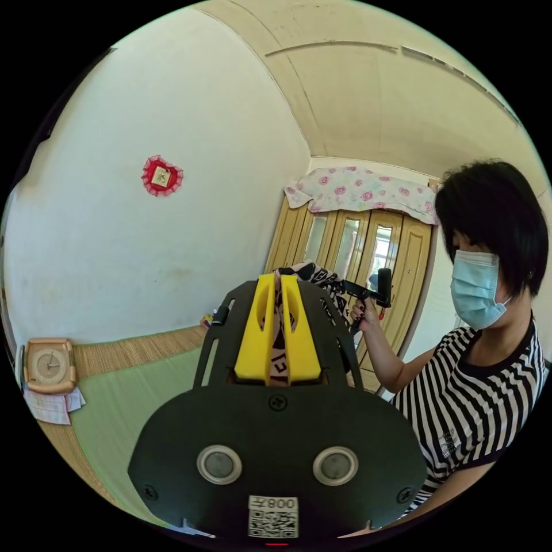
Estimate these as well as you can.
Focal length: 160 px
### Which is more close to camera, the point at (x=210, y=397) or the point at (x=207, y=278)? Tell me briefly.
The point at (x=210, y=397), I think.

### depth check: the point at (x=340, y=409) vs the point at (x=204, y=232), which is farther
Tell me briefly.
It would be the point at (x=204, y=232).

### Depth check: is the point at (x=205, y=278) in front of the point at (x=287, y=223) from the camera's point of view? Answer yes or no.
yes

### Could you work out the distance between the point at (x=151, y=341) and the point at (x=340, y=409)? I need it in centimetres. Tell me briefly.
The distance is about 120.6 cm.

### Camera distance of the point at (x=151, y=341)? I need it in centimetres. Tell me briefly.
About 81.5 cm.

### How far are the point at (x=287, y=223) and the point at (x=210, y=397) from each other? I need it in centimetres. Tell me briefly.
It's about 209.1 cm.

